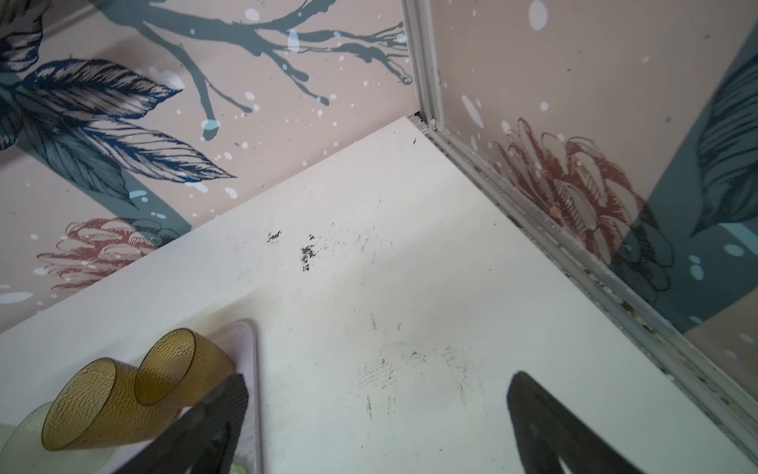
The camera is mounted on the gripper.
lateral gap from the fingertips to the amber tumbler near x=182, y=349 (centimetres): left 23.5
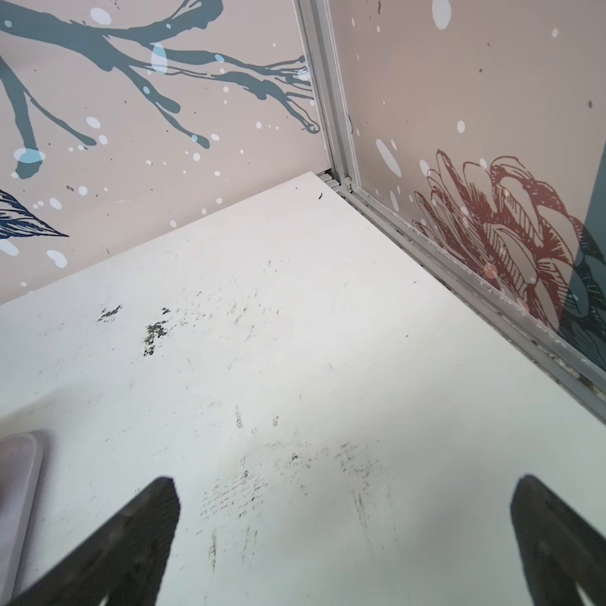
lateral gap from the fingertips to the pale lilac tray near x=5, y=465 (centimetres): left 28.6
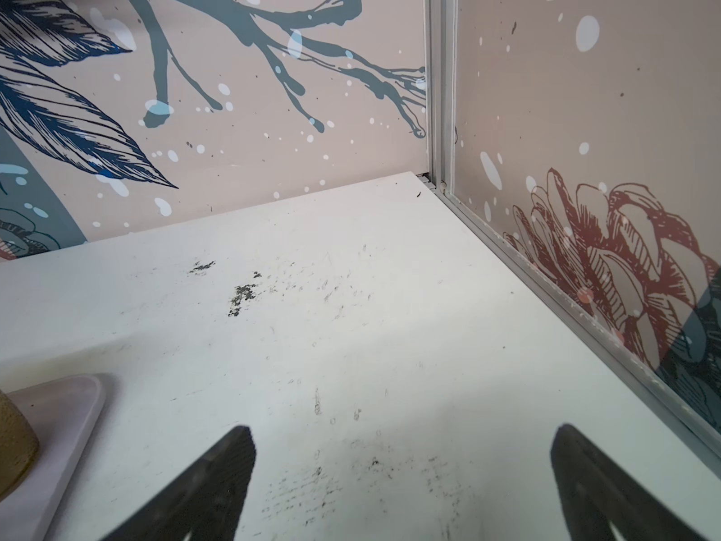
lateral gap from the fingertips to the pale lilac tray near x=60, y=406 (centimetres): left 26.9
